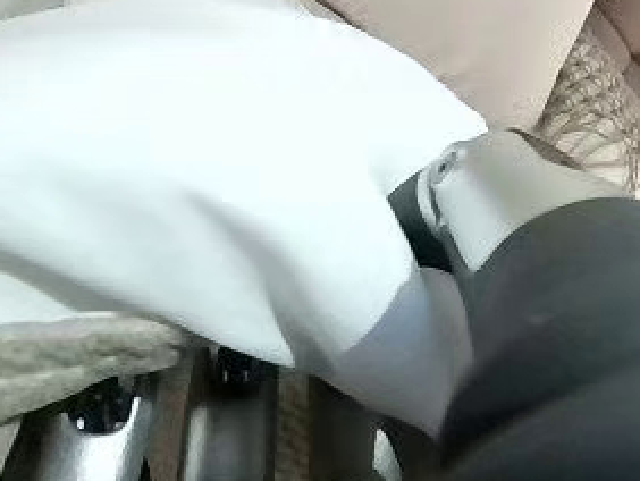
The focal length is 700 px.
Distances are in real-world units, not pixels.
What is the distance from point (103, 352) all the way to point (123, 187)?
21 millimetres

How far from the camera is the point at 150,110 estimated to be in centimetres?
8.5

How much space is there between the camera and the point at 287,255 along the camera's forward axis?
8.8 cm

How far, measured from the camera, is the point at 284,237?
0.087 m

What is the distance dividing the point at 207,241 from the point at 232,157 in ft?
0.036

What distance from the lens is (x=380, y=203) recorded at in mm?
99

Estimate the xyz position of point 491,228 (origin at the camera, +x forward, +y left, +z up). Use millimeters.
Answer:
(83, -20, 1)

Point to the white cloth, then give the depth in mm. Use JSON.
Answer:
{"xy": [23, 203], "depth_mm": 77}

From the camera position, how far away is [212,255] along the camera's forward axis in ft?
0.283

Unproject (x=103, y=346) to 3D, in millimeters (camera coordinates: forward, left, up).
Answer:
(84, 26, -13)

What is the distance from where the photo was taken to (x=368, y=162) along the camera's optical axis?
103 millimetres

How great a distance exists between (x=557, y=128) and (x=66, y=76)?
1090mm

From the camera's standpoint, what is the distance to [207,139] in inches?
3.39

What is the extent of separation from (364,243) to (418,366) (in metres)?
0.019

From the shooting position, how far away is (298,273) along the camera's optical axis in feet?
0.292
